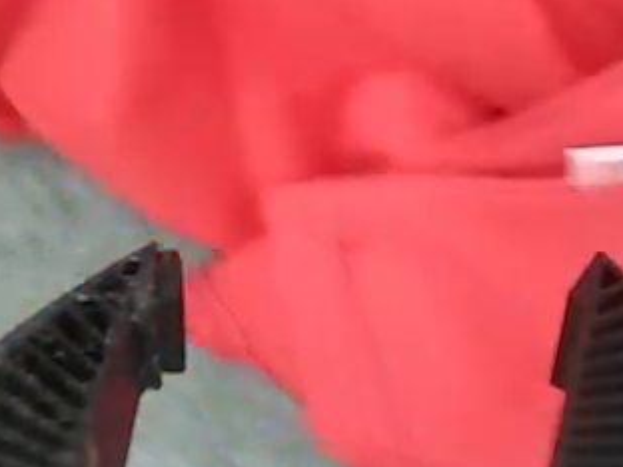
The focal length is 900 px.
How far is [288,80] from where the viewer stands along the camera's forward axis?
205 millimetres

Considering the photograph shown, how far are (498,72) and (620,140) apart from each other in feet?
0.102

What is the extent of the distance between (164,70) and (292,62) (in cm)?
2.9

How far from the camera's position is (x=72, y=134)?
0.201 meters

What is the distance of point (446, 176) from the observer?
8.27 inches

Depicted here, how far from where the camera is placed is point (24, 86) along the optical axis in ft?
0.654

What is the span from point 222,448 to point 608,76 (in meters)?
0.138

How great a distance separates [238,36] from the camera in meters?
0.200

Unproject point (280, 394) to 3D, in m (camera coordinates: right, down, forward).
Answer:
(-0.008, 0.042, 0.246)

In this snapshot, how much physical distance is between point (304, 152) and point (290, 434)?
0.269ft

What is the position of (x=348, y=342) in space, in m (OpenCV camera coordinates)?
(0.009, 0.026, 0.227)

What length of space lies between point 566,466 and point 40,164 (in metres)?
0.159

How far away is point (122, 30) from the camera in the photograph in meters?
0.189

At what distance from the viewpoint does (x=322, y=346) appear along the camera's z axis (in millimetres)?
227

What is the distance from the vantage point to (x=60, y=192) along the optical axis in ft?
0.722

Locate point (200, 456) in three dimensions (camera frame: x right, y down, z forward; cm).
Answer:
(-3.1, 6.1, 25.4)

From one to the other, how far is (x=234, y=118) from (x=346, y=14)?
0.117ft

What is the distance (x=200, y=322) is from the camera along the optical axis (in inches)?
9.07
